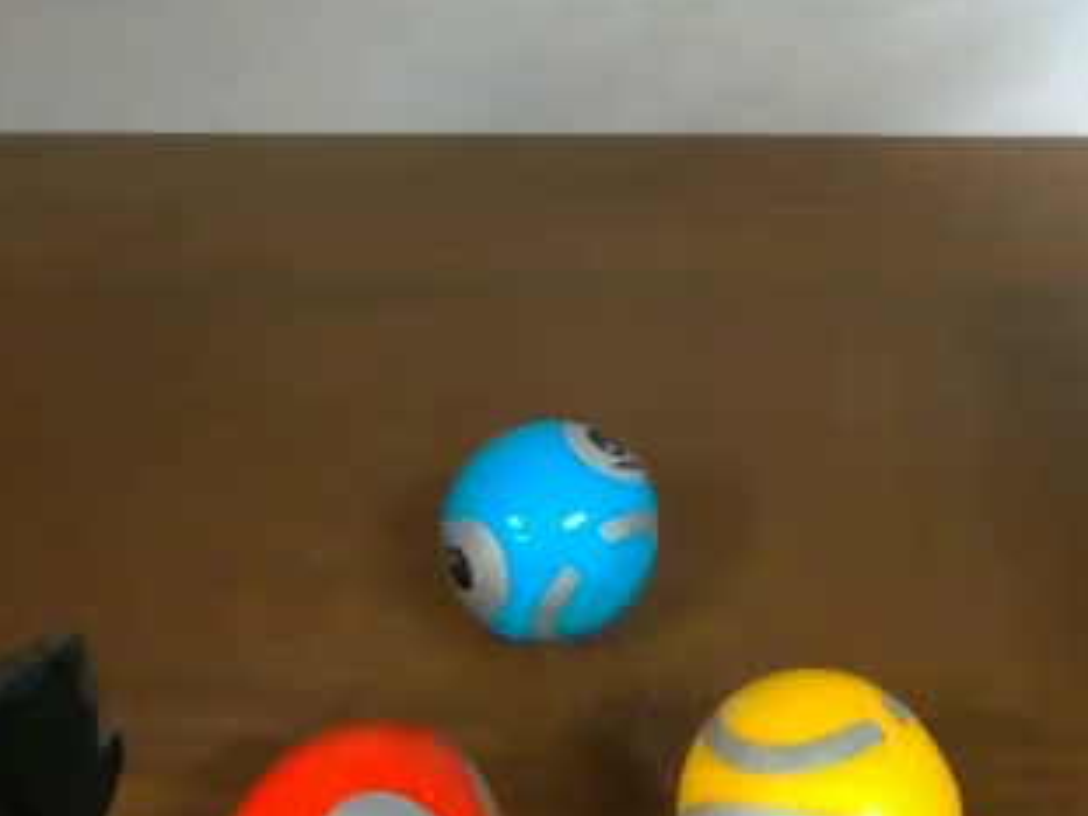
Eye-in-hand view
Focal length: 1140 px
From the camera's view, relative to the yellow ball @ column 816, row 814, the blue ball @ column 554, row 506 is on the left.
Sliding the yellow ball @ column 816, row 814 over to the blue ball @ column 554, row 506 would move it in the image in this vertical direction: up.
